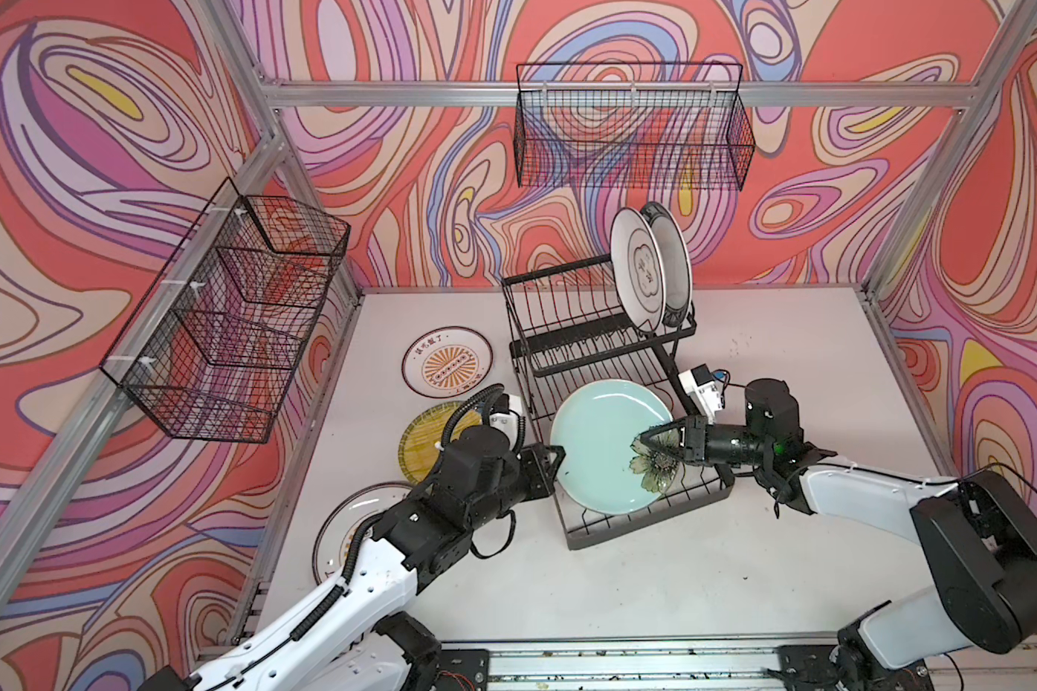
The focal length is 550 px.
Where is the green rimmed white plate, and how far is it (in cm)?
(657, 214), 86.0 cm
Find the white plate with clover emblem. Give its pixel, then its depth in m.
(638, 264), 0.875 m
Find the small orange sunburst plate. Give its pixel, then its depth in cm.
(443, 362), 109.6 cm
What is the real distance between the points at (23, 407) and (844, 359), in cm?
123.0
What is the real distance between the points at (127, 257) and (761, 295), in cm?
112.1
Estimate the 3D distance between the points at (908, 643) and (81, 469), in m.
0.894
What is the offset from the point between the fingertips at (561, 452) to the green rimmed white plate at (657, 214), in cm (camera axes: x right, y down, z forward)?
14.8, -36.2, 7.2
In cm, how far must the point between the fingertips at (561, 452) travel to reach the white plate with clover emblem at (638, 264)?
32.1
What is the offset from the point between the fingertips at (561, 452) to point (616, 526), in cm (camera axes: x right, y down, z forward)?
8.3, 13.3, 7.9
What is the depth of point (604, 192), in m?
1.097
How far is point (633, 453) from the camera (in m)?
0.813
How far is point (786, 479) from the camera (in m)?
0.684
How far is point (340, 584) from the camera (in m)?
0.500
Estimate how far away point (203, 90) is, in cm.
79.8
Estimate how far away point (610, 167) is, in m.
1.051
